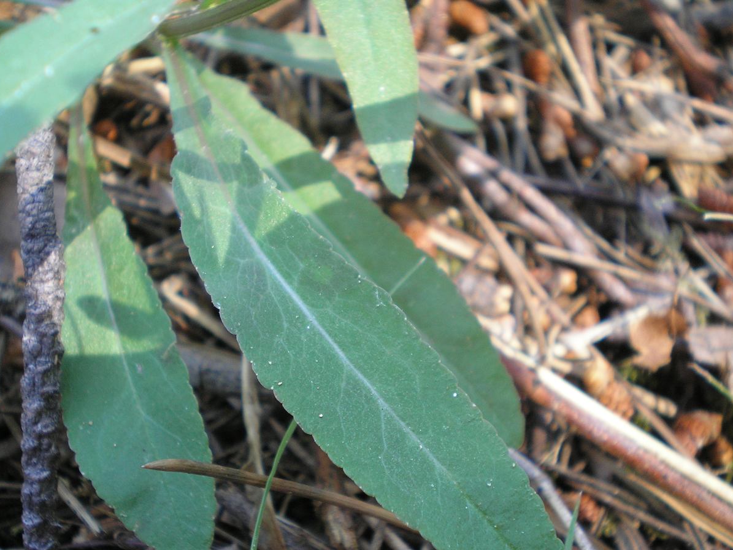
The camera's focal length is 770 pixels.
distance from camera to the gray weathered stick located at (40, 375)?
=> It's 11.7 centimetres away.
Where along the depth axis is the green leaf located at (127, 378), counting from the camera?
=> The depth is 12.9 centimetres.
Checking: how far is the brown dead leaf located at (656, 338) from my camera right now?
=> Estimated at 16.4 centimetres.
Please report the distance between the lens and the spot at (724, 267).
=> Approximately 17.5 centimetres.
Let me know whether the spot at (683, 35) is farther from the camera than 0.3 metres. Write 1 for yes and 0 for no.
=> 0
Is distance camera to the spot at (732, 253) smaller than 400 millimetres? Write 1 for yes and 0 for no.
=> 1
